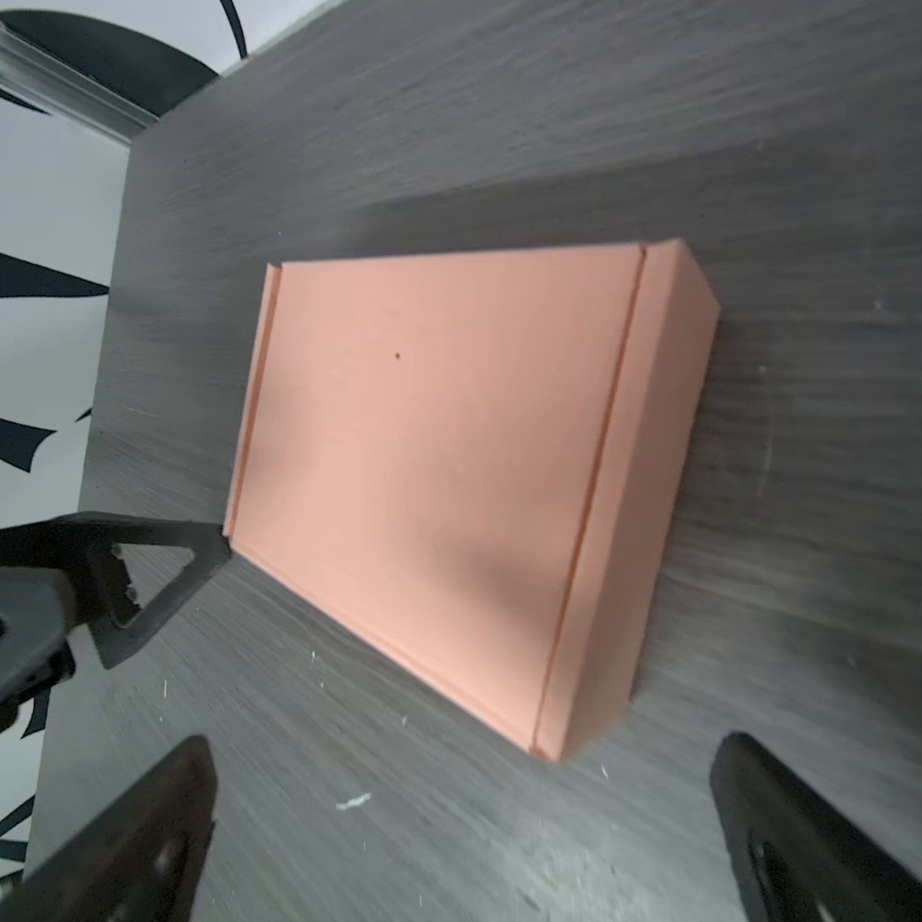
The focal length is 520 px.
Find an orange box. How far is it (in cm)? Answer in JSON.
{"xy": [473, 395], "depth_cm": 13.3}
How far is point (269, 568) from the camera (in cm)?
18.2
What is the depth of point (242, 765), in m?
0.255
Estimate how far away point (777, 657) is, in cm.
11.7
